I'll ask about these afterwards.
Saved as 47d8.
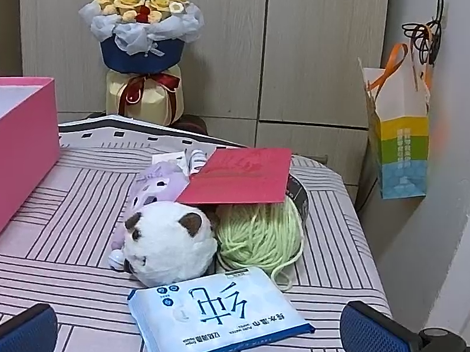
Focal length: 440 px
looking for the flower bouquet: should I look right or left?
left
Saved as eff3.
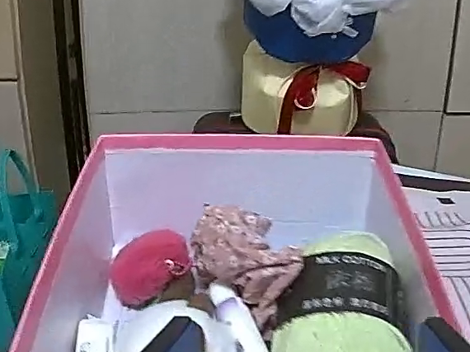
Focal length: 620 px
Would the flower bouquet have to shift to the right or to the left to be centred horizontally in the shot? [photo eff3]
left
